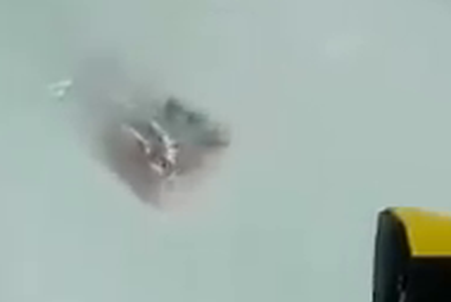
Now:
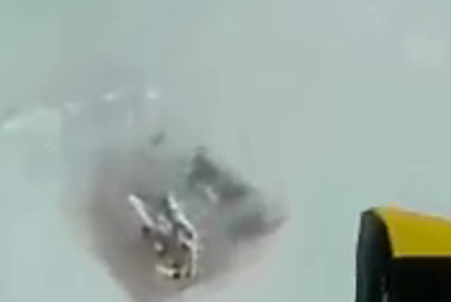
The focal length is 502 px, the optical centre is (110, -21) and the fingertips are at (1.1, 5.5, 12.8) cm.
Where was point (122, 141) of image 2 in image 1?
[119, 102]
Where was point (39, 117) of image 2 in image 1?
[53, 94]
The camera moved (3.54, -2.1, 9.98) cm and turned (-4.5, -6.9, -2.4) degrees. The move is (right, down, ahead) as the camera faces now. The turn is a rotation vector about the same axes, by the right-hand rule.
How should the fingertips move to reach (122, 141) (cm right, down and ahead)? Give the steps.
Same point in image 1: (119, 102)
Lens distortion: small
With the camera's turn undone = (119, 102) rotated by (4.5, 6.9, 2.4) degrees = (175, 63)
Parallax in y = 63 − 141 = -78 px
Pixels from centre = 63 − (-21) = 84 px
Depth = (focal length × move down − pixels from centre × move ahead) / parallax = (502 × (-2.1) − 84 × 9.98) / (-78) = (-1054.2 − 838.32) / (-78) = -1892.52 / (-78) = 24.3 cm
Right of the camera ≈ 0.6 cm
Down from the camera ≈ 8.1 cm
From the fingertips = (right, down, depth) − fingertips = (0.6, 8.1, 24.3) − (1.1, 5.5, 12.8) = (-0.5, 2.6, 11.5) cm
Between the fingers? no
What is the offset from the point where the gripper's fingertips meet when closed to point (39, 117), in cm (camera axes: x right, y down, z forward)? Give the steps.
Same point in image 1: (53, 94)
Lens distortion: small
With the camera's turn undone = (53, 94) rotated by (4.5, 6.9, 2.4) degrees = (110, 51)
Parallax in x = 110 − 39 = 71 px
Pixels from centre = 110 − 110 = 0 px
Depth = (focal length × move right − pixels from centre × move ahead) / parallax = (502 × 3.54 − 0 × 9.98) / 71 = (1777.08 − 0) / 71 = 1777.08 / 71 = 25.0 cm
Right of the camera ≈ -3.7 cm
Down from the camera ≈ 7.1 cm
From the fingertips = (right, down, depth) − fingertips = (-3.7, 7.1, 25.0) − (1.1, 5.5, 12.8) = (-4.8, 1.6, 12.2) cm
Between the fingers? no
